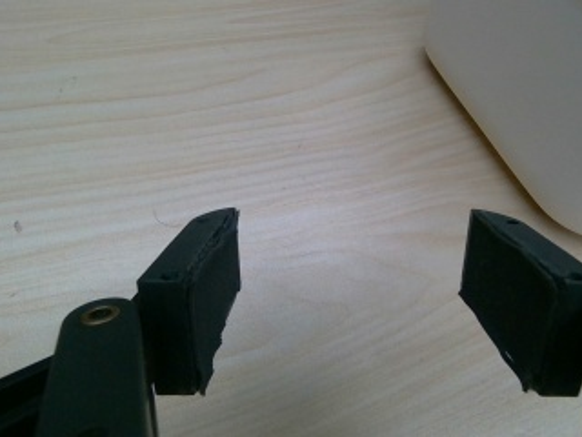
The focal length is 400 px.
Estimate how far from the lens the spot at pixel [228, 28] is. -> 23.9 centimeters
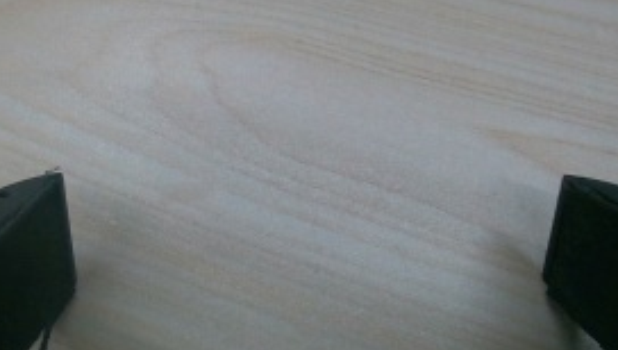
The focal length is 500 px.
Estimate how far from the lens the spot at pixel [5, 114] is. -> 10.7 centimeters
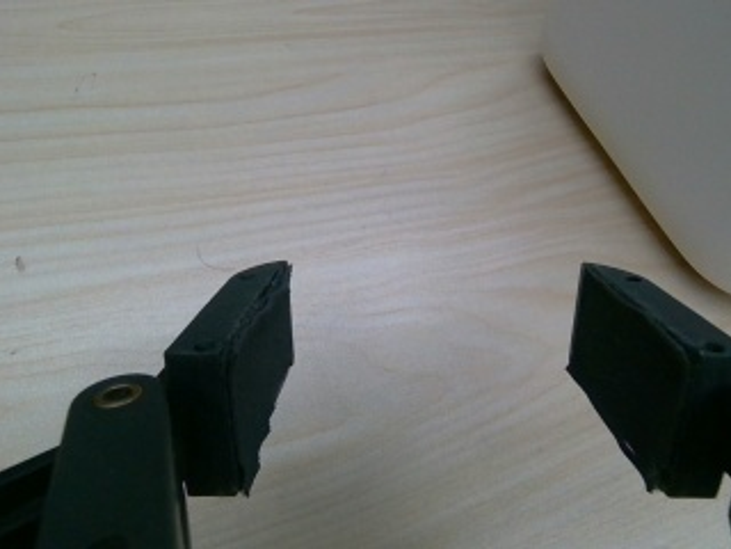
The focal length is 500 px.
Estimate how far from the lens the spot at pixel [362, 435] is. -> 14.0 centimeters
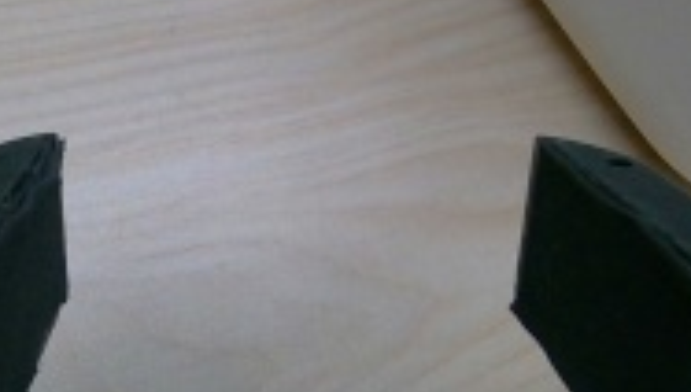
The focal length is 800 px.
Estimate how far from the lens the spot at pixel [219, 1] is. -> 19.7 centimeters
